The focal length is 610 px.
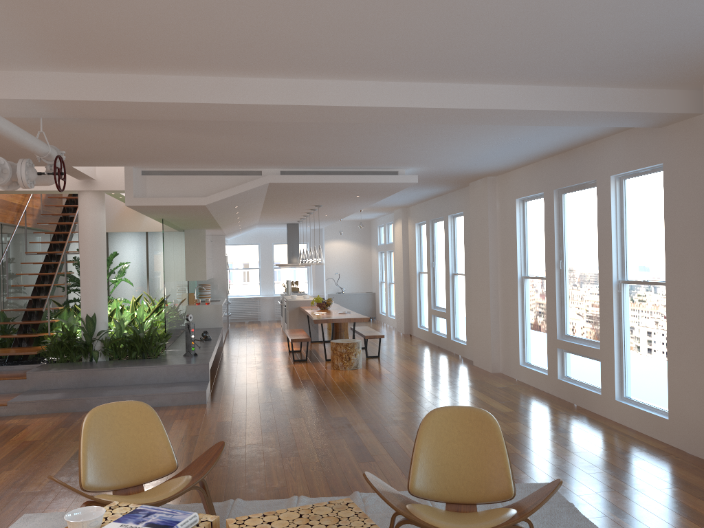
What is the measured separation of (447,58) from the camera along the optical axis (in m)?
3.70

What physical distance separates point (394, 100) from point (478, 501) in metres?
2.58

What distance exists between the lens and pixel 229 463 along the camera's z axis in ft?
15.8

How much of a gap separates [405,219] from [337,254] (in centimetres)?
407

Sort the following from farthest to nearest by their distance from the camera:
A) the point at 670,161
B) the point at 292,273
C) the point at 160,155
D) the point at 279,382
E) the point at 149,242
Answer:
the point at 292,273 > the point at 149,242 > the point at 279,382 > the point at 160,155 > the point at 670,161

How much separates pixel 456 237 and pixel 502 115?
19.5ft

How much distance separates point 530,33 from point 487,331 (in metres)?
5.72

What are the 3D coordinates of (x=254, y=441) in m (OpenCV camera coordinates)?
(-0.86, 1.58, 5.41)

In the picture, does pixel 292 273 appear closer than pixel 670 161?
No

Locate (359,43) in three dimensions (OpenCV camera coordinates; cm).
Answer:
(4, -124, 342)

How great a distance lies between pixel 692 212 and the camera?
186 inches

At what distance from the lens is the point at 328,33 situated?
3.26 m

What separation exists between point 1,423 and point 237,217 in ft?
16.6

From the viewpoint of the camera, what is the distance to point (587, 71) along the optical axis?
4026mm

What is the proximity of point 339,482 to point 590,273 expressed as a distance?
11.5ft

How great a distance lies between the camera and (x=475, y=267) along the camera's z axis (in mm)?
8905

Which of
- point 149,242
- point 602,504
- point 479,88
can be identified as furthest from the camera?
point 149,242

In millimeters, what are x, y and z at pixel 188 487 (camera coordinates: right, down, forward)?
(-876, 1196, 3270)

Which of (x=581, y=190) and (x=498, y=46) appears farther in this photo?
(x=581, y=190)

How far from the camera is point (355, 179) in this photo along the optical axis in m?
7.31

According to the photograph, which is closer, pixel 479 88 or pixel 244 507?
pixel 244 507

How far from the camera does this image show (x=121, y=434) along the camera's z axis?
145 inches

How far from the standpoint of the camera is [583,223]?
6.40 metres
